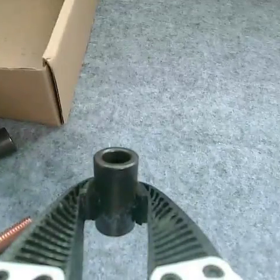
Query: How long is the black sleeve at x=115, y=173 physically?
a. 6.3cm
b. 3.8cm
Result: b. 3.8cm
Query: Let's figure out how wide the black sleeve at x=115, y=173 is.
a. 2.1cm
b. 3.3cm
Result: a. 2.1cm
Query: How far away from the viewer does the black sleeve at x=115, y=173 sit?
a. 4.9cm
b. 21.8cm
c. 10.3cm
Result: c. 10.3cm
